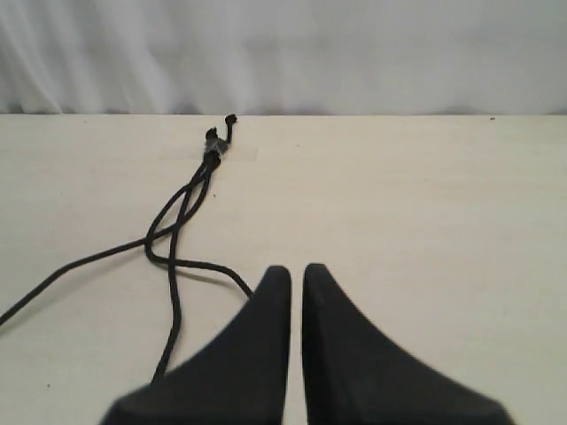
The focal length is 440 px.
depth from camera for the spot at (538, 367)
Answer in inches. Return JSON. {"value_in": 12.9}
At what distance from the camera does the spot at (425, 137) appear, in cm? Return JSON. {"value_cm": 60.7}
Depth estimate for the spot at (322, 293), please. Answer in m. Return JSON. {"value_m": 0.096}
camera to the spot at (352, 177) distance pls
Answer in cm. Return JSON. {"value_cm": 54.6}
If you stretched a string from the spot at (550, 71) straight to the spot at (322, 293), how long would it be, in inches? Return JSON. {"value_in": 25.1}
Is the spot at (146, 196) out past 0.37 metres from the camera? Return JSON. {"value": true}
